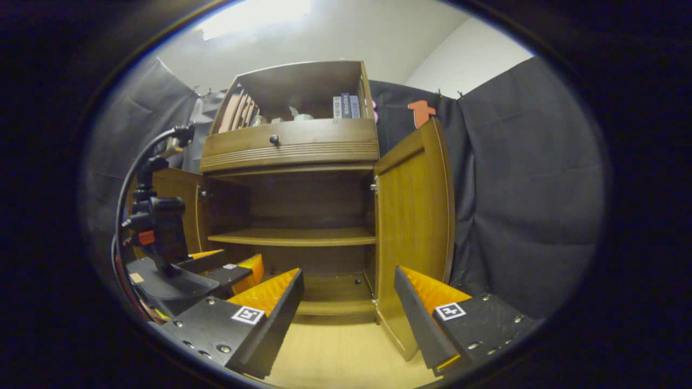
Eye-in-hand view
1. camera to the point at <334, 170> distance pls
I'd say 0.456 metres.
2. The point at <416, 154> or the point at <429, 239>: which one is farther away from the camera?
That would be the point at <416, 154>.
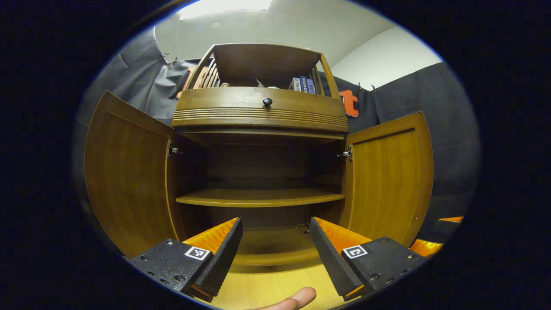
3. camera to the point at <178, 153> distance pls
I'd say 0.337 metres.
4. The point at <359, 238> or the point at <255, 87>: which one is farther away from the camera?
That would be the point at <255, 87>.
